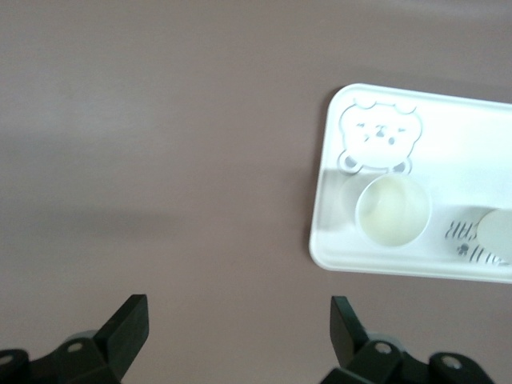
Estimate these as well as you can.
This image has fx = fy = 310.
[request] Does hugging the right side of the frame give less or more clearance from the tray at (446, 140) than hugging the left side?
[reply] less
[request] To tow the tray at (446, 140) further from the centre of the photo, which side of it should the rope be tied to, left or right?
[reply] right
